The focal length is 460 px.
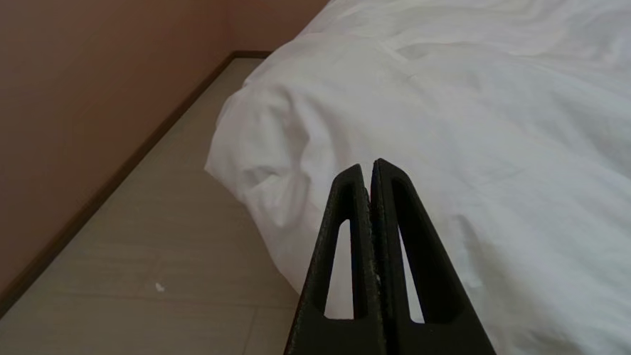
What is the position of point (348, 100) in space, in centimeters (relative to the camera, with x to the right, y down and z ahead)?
(3.4, -7.6, 46.4)

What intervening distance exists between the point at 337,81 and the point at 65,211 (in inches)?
41.28

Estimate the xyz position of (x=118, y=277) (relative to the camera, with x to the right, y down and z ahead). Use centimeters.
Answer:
(-47.6, 24.2, 112.0)

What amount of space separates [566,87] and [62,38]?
120.7 centimetres

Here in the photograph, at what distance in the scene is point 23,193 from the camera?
1.09m

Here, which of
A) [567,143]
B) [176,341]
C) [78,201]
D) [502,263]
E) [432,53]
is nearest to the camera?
[502,263]

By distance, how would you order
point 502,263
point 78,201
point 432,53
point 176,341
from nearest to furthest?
point 502,263 → point 432,53 → point 176,341 → point 78,201

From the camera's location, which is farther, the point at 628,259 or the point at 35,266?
the point at 35,266

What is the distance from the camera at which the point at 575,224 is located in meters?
0.38

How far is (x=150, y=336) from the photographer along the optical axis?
0.96 m

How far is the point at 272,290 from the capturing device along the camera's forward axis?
1.07 metres

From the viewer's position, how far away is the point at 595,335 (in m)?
0.34

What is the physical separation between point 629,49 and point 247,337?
84.1 cm

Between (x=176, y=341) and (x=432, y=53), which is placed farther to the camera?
(x=176, y=341)

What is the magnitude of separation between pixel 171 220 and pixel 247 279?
35.5 cm

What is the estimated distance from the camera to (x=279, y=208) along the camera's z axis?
1.590ft

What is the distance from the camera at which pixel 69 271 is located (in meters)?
1.15

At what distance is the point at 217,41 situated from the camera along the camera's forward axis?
2.43 metres

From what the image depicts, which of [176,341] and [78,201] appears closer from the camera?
[176,341]

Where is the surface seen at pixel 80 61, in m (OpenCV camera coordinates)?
(-0.644, -0.317, 1.295)

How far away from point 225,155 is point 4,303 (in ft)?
2.68

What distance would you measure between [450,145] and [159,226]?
105.8 centimetres

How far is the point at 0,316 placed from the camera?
101.7 centimetres
